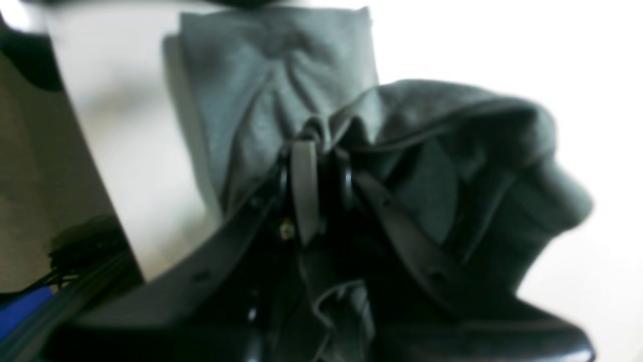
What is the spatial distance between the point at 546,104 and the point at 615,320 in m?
0.270

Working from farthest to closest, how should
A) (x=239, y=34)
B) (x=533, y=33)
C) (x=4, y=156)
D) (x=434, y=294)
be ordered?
1. (x=4, y=156)
2. (x=533, y=33)
3. (x=239, y=34)
4. (x=434, y=294)

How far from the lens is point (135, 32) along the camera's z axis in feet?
0.517

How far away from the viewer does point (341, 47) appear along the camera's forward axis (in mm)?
169

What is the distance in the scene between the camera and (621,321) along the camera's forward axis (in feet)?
1.003

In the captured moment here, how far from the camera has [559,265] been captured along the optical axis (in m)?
0.265

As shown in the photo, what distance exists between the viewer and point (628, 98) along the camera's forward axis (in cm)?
25.5

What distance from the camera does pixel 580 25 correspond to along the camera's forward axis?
0.750ft

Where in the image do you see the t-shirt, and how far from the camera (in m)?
[281, 75], 0.165 m

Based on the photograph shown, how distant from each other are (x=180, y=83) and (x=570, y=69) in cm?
30.7

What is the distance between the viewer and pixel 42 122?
72.3 cm

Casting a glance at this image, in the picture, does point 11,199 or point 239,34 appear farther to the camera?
point 11,199

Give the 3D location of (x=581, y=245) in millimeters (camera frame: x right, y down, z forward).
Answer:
(257, 63, 269)

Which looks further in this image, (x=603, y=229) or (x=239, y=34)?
(x=603, y=229)

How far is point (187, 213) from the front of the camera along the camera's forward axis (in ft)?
0.584

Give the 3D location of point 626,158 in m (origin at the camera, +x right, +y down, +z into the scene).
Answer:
(0.301, -0.023, 0.267)

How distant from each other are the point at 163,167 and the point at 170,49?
0.230ft

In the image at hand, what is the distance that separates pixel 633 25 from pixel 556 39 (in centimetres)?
9.5
